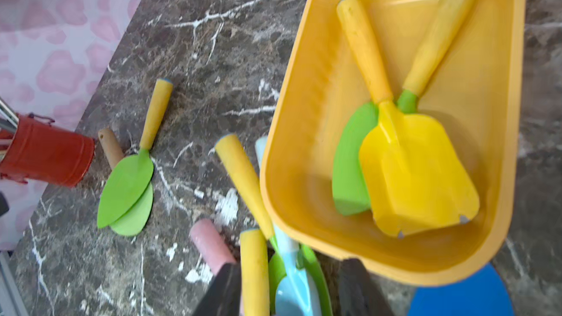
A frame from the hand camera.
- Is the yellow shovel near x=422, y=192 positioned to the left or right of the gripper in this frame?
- Pretty sure it's right.
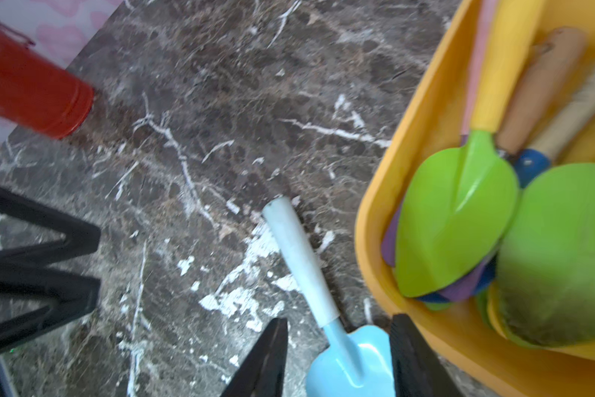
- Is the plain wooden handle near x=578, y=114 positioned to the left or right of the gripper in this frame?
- Pretty sure it's right.
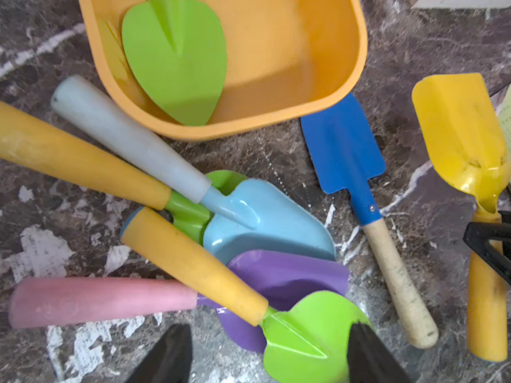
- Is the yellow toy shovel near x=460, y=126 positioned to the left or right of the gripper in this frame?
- Pretty sure it's right.
